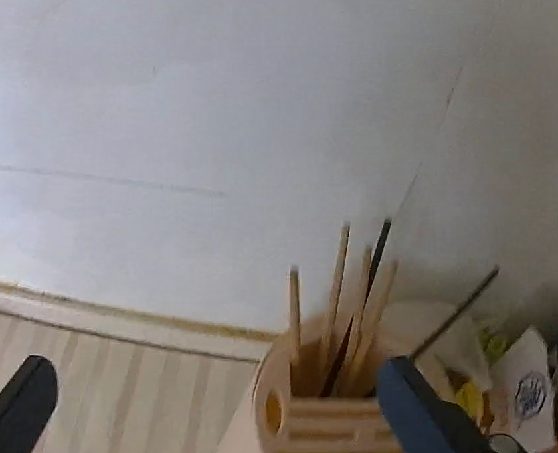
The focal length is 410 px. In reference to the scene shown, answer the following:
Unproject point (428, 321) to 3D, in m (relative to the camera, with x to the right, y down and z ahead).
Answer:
(0.132, 0.080, 0.332)

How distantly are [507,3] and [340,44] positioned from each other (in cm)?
11.0

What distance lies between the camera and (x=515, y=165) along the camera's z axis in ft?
0.879

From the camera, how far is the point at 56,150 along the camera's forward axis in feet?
0.890

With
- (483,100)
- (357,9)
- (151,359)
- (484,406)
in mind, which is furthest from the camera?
(151,359)

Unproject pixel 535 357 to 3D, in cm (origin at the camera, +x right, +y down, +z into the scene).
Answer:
(23.8, 11.3, 30.3)

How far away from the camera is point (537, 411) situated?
0.926 ft

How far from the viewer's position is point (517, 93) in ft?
0.746

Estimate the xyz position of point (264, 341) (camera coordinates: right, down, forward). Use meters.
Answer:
(-0.014, 0.125, 0.431)

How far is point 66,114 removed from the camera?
0.249 meters

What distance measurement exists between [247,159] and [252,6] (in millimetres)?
108

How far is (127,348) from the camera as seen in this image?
0.428m

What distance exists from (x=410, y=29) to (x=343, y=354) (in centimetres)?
21.1

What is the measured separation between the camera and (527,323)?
1.348 feet

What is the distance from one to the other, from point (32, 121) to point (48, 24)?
0.081 meters

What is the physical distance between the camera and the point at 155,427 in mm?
372

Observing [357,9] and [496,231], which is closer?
[357,9]

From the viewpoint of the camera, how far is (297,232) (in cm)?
32.6

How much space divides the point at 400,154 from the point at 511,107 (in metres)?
0.089

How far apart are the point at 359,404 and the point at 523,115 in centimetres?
22.1

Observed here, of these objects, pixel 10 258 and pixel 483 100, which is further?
pixel 10 258

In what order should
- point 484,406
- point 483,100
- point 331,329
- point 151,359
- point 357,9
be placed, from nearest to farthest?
1. point 357,9
2. point 483,100
3. point 331,329
4. point 484,406
5. point 151,359

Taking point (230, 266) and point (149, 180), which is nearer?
point (149, 180)
